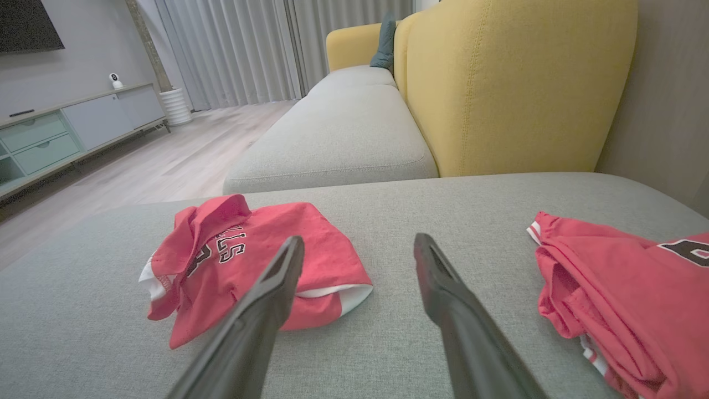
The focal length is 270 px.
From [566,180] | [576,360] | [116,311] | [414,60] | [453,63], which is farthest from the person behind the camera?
[414,60]

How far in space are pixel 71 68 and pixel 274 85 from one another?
2002 mm

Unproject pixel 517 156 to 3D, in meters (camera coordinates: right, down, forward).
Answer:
(0.329, -0.132, 0.546)

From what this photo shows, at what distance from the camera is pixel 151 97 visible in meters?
2.619

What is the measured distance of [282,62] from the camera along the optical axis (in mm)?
3407

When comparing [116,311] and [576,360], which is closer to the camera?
[576,360]

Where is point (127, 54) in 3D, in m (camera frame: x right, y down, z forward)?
(-2.364, -1.735, 2.707)

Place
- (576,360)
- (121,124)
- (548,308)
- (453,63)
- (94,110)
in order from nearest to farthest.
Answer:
1. (576,360)
2. (548,308)
3. (453,63)
4. (94,110)
5. (121,124)

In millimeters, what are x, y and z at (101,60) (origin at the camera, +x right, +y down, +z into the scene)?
(-2393, -1528, 2442)

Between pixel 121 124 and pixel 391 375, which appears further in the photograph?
pixel 121 124

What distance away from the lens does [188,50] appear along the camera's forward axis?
133.48 inches

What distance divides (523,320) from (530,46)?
45.7 cm

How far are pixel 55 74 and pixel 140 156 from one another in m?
0.926

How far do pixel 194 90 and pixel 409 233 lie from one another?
173.56 inches

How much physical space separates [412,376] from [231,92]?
4280 millimetres

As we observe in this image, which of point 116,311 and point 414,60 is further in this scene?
point 414,60

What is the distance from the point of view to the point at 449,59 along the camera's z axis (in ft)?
1.811

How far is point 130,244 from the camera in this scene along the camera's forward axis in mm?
405

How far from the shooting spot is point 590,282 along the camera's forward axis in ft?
0.663

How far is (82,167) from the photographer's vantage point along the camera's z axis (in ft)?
7.197

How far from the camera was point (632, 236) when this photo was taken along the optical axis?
27.2cm

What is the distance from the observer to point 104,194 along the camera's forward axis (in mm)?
1632

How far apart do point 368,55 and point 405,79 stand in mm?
1259
